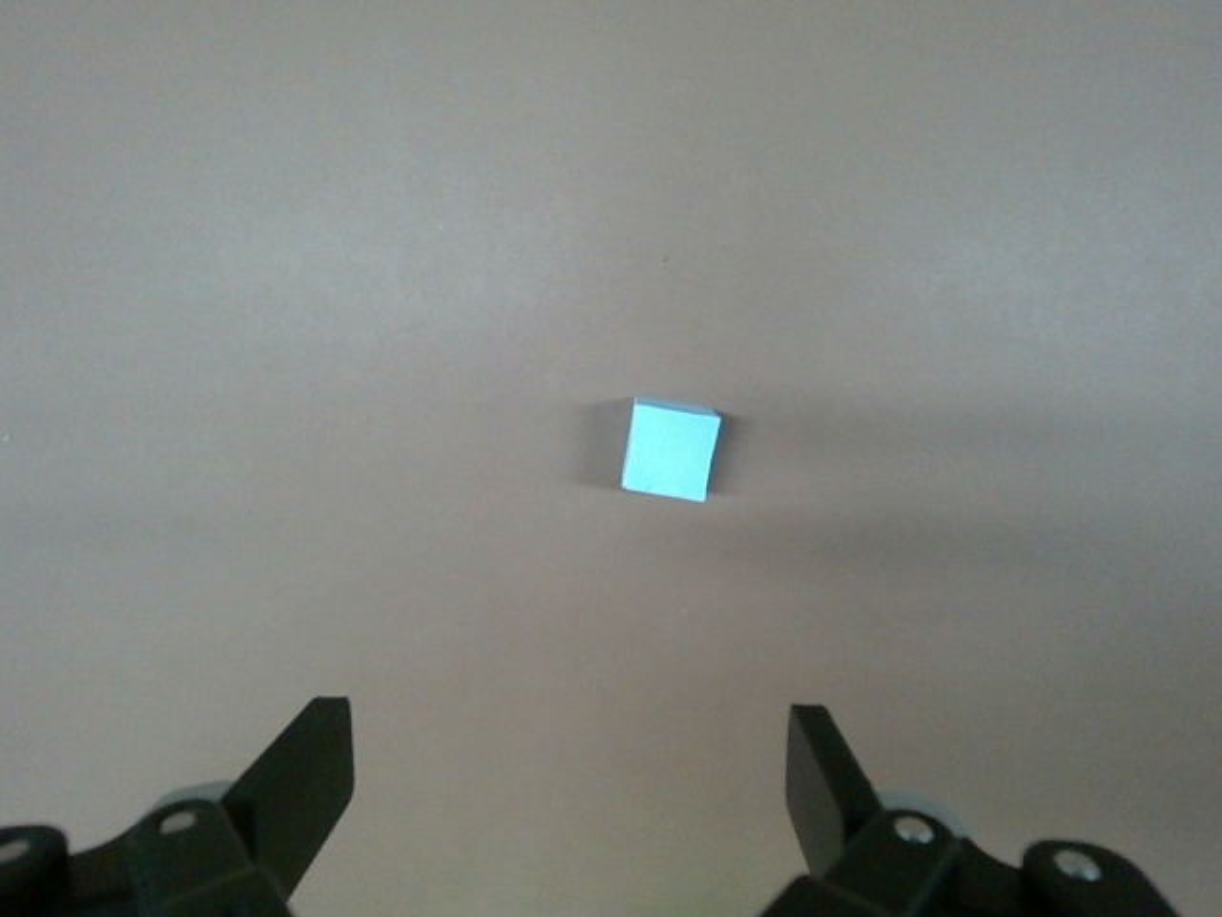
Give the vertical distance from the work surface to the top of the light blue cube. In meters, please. It reaches 0.061m.
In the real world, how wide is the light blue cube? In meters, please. Just about 0.058m.
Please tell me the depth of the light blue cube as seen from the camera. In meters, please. Somewhere near 0.506m.
